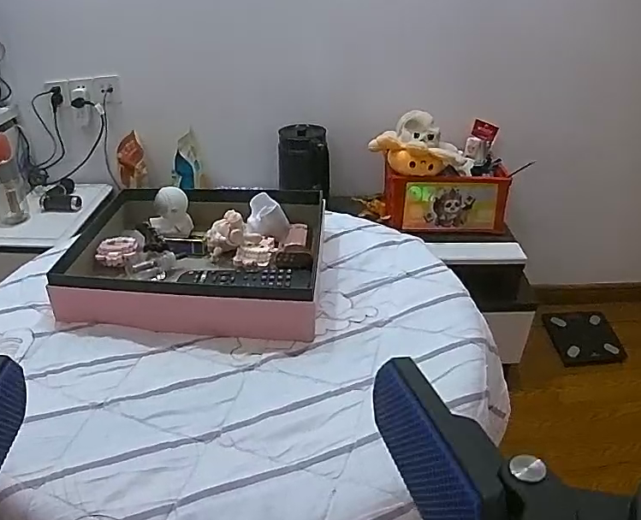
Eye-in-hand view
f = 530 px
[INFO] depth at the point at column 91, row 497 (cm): 34
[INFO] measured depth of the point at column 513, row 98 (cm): 146
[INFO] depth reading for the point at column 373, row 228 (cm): 72
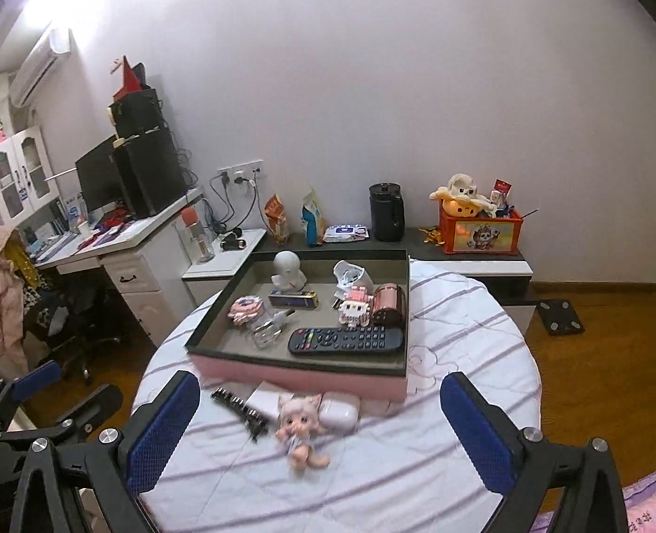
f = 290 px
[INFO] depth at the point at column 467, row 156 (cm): 108
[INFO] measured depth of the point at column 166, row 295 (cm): 110
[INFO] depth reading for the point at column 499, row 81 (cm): 86
